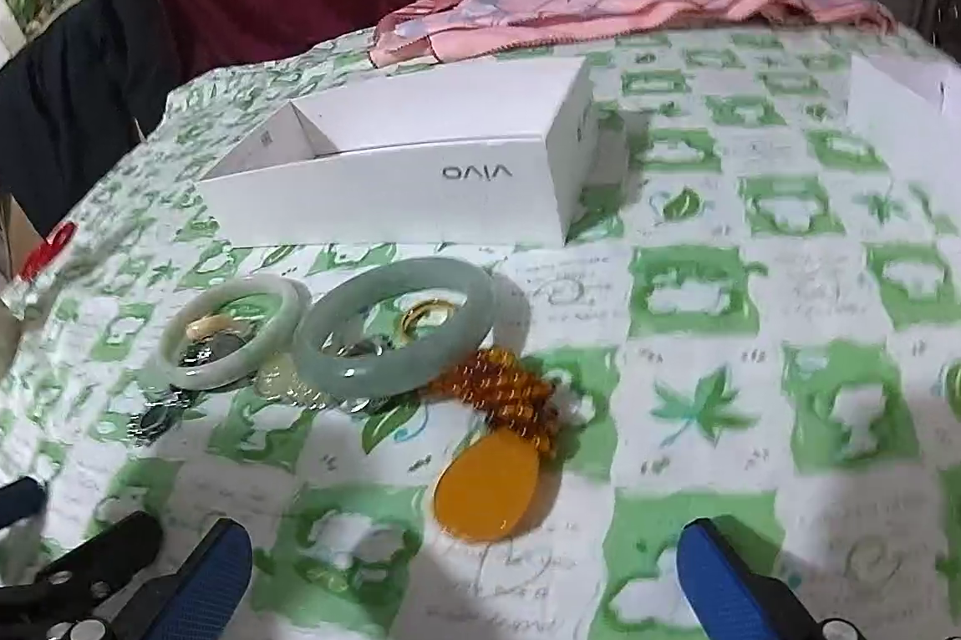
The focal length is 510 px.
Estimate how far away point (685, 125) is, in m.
0.22
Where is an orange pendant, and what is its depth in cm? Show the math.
Pixel: (483, 492)
Edge pixels: (456, 536), (518, 437)
Span in pixels = sqrt((518 - 456)^2 + (536 - 437)^2) = 117 px
True span ≈ 3.0 cm
Distance = focal length * true span / span in pixels = 510 * 3.0 / 117 = 13.1 cm
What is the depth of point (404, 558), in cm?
12.9
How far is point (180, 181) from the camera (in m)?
0.38
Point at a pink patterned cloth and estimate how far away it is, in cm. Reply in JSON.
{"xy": [497, 2], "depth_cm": 41.5}
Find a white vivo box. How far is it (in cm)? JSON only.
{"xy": [469, 149], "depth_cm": 16.4}
